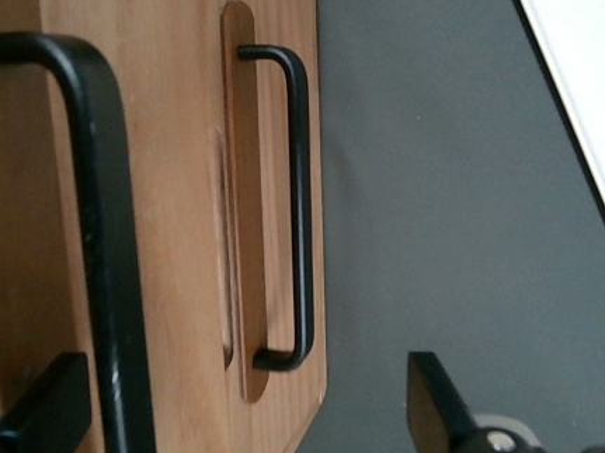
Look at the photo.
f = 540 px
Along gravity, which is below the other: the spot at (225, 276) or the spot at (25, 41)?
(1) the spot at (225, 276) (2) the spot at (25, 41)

1

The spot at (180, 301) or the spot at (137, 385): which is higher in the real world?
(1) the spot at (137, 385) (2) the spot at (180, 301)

1

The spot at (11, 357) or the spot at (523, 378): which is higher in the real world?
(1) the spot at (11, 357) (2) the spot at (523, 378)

1

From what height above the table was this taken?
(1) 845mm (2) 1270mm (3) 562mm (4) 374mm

4

